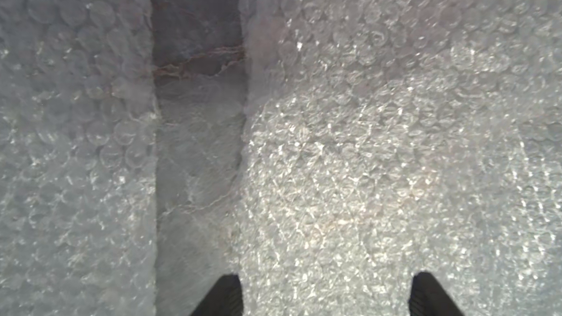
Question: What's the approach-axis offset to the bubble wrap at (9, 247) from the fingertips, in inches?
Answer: Approximately 1.6 in.

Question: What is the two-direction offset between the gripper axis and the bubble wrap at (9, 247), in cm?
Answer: Shift 14.0 cm left and 2.9 cm down.

